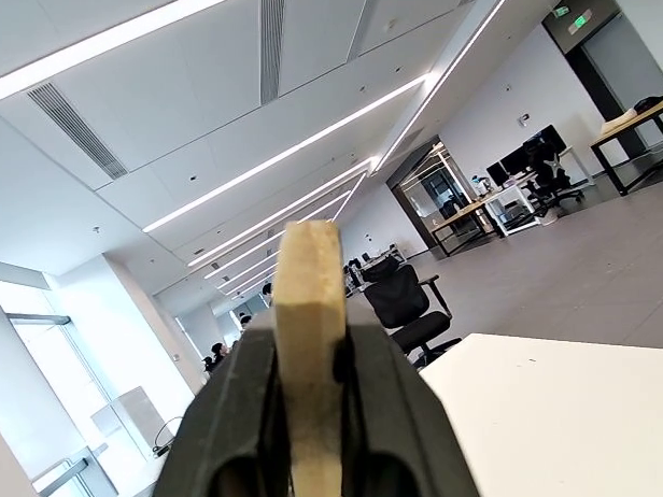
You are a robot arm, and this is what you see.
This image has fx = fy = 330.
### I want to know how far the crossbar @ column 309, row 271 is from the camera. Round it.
7 centimeters.

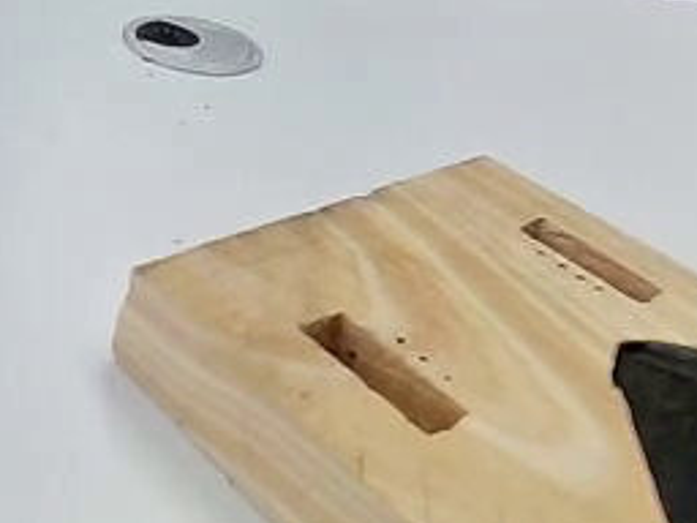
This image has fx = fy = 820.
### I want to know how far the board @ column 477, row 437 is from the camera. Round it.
17 centimeters.

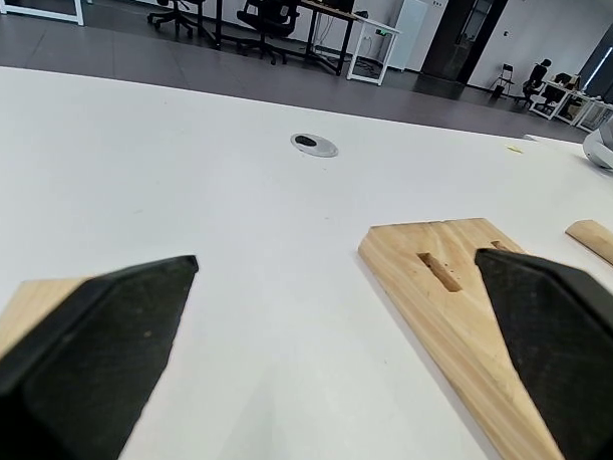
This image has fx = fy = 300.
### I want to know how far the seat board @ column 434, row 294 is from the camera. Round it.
19 centimeters.

